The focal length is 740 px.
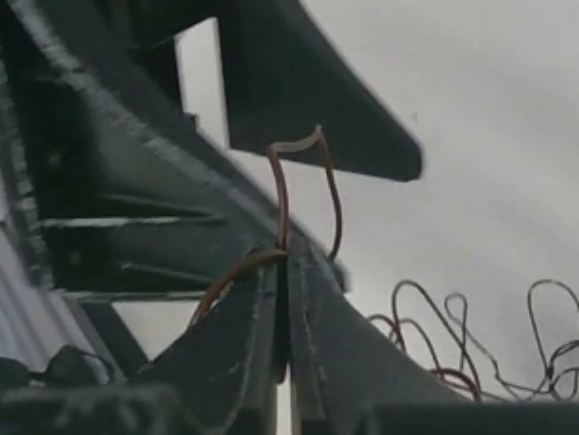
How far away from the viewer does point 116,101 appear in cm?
17.3

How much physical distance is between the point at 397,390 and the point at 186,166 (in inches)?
4.52

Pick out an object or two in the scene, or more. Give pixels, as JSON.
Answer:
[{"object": "cables", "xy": [283, 211]}]

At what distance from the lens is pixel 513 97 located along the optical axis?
47.6 centimetres

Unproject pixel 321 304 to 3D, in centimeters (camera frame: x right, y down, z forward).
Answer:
(0.5, 1.2, 10.7)

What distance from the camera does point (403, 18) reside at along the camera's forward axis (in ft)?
1.821

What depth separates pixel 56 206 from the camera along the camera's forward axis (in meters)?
0.194

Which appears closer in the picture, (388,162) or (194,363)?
(194,363)

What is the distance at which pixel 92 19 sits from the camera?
6.81 inches

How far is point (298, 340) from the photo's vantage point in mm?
95

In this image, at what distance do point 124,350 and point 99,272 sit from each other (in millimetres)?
428

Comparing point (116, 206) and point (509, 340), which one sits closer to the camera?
point (116, 206)

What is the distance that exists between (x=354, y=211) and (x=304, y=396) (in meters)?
0.448

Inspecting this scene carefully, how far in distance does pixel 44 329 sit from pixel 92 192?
0.526 m

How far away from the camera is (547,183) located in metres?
0.443

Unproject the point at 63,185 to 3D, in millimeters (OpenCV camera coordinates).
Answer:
(-60, -9, 195)

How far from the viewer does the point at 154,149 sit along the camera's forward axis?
0.180 metres

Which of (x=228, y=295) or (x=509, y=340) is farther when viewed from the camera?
(x=509, y=340)
